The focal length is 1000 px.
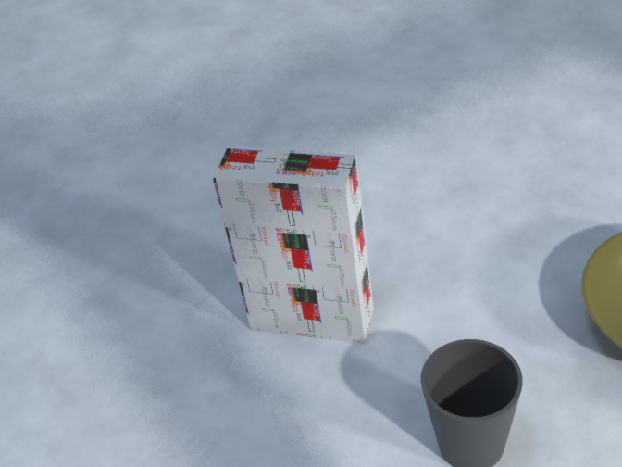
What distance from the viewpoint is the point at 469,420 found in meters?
0.672

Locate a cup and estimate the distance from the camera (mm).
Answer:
[471,393], 750 mm

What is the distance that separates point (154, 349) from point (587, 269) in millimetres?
369

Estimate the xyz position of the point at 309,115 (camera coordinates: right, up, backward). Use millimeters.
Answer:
(-1, 125, -1055)

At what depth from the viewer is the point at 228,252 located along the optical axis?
0.926 metres

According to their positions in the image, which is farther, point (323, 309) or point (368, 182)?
point (368, 182)

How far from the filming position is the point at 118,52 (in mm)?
1180

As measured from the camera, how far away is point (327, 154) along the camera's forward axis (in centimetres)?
73.6

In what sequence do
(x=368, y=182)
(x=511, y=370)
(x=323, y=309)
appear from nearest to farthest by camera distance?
(x=511, y=370), (x=323, y=309), (x=368, y=182)

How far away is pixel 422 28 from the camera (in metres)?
1.143

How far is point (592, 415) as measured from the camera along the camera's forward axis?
2.488 feet

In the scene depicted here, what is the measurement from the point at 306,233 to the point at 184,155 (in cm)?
32.1

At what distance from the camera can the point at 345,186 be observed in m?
0.709

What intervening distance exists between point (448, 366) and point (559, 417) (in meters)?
0.104

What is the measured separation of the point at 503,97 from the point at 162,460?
1.704ft

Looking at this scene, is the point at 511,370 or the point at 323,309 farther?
the point at 323,309

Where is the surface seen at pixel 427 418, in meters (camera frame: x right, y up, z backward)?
(0.090, -0.144, -0.774)

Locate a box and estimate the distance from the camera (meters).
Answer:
[297,241], 0.759 meters

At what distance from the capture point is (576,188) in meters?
0.932
